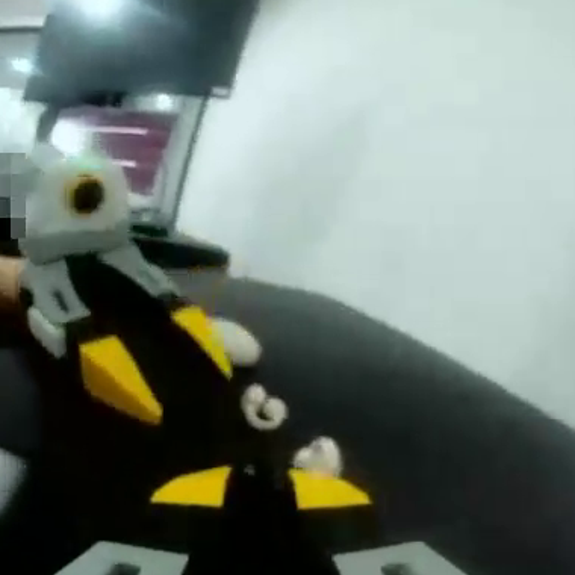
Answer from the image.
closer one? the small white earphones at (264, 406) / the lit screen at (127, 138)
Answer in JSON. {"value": "small white earphones"}
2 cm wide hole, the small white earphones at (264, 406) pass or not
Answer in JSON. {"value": false}
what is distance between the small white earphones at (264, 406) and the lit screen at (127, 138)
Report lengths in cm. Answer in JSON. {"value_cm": 70.1}
